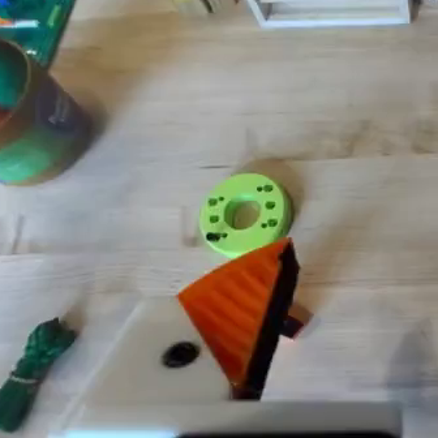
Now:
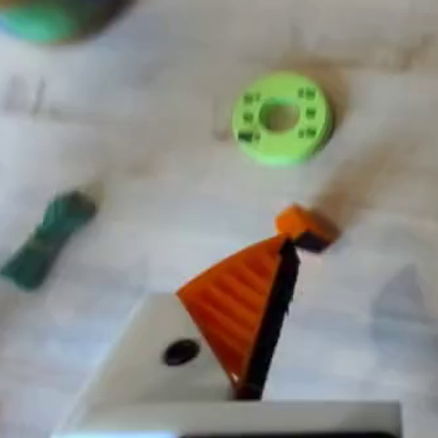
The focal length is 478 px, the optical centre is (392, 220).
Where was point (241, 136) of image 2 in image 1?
[209, 237]
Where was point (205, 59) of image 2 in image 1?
[169, 176]
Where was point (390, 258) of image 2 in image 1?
[361, 325]
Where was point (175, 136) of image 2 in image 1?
[148, 248]
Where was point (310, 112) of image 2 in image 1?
[270, 205]
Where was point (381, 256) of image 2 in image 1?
[353, 324]
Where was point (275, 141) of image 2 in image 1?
[241, 235]
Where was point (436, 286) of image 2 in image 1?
[407, 342]
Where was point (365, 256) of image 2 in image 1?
[338, 327]
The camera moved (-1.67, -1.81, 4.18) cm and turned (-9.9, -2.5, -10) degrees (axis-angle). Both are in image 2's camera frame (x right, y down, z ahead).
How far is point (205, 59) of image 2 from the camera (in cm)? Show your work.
Match in image 1: (169, 176)
Lens distortion: small
With the camera's turn undone = (169, 176) rotated by (9.9, 2.5, 10) degrees = (204, 55)
Parallax in y = 55 − 59 = -4 px, too small to triangulate
Estimated depth ≈ 47.9 cm
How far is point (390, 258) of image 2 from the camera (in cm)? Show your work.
Match in image 1: (361, 325)
Lens distortion: small
With the camera's turn undone = (361, 325) rotated by (9.9, 2.5, 10) degrees = (372, 236)
Parallax in y = 236 − 258 = -22 px
Pixels from centre = 236 − 220 = 16 px
Depth = (focal length × move down − pixels from centre × move ahead) ÷ parallax = (478 × (-1.81) − 16 × 4.18) ÷ (-22) = (-865.18 − 66.88) ÷ (-22) = -932.06 ÷ (-22) = 42.4 cm
